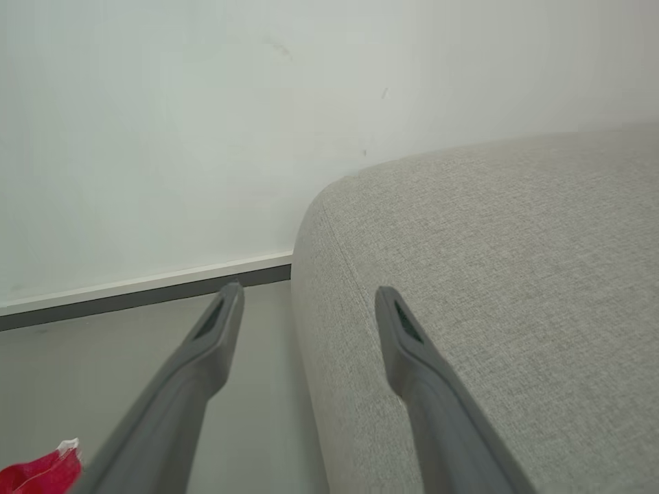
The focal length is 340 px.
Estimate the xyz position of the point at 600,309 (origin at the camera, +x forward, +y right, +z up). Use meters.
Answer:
(0.166, 0.133, -0.030)

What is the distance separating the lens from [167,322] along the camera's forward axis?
62.8 cm

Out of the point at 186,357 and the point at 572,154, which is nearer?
the point at 186,357

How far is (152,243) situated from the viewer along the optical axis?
60.6cm

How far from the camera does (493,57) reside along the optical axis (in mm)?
557

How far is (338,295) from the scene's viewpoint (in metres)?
0.246

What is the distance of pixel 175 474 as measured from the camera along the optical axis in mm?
59

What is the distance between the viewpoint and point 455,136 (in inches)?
24.49

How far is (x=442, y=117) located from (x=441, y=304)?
492 millimetres

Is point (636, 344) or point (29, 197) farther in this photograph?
point (29, 197)

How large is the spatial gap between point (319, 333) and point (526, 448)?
155mm

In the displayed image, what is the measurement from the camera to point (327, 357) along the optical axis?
0.237m

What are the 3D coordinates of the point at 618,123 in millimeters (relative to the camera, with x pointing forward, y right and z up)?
(670, 557, 238)

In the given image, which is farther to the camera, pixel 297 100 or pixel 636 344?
pixel 297 100

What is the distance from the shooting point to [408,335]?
8.9cm

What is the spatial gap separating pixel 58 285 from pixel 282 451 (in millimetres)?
524

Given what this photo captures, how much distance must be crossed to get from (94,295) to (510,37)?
0.845m

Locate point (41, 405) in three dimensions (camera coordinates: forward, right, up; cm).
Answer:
(48.5, -46.0, -25.2)

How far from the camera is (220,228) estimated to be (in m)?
0.620

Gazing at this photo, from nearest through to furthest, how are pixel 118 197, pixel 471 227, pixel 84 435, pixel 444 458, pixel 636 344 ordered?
pixel 444 458 → pixel 636 344 → pixel 471 227 → pixel 84 435 → pixel 118 197

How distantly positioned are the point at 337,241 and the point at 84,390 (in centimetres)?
52.5

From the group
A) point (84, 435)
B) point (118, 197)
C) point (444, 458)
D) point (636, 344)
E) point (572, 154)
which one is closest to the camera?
point (444, 458)

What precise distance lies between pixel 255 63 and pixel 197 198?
0.759 ft
